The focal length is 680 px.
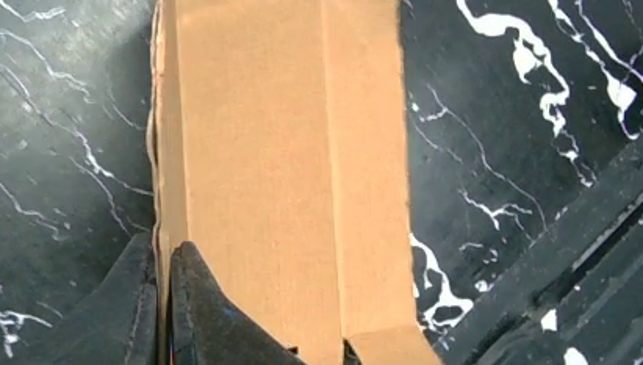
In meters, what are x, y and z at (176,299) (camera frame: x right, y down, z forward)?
(-0.024, 0.019, 0.108)

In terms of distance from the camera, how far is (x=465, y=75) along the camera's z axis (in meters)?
0.393

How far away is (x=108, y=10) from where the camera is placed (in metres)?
0.326

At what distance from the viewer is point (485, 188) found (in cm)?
40.0

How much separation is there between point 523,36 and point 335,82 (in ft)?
0.385

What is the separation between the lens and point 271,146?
32.9 centimetres

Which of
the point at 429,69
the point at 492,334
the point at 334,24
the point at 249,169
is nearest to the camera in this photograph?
the point at 249,169

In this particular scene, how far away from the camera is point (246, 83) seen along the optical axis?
32.0cm

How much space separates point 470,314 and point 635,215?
0.116 metres

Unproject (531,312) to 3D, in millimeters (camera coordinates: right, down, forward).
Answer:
(115, 74, 418)

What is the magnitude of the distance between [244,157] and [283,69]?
0.049 metres

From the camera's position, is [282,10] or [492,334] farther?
[492,334]

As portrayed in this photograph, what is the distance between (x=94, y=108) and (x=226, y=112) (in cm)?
7.0

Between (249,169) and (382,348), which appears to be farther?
(382,348)

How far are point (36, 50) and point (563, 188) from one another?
29.9 centimetres

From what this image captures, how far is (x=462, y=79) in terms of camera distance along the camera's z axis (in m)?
0.392

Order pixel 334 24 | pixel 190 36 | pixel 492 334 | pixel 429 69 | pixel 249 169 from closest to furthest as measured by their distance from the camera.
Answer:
pixel 190 36 → pixel 249 169 → pixel 334 24 → pixel 429 69 → pixel 492 334

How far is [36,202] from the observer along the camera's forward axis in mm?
318

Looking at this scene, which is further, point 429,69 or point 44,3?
point 429,69

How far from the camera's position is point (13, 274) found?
1.036 ft

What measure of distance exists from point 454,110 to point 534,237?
0.282ft

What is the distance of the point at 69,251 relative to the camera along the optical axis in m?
0.325

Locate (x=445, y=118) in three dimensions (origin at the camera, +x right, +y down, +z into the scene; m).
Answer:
(0.064, -0.035, 0.390)
